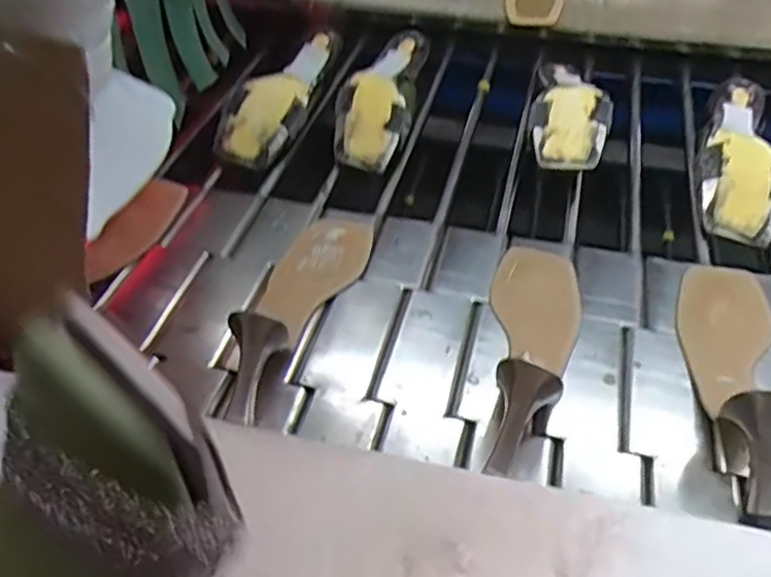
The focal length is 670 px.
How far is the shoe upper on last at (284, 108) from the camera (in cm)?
77.0
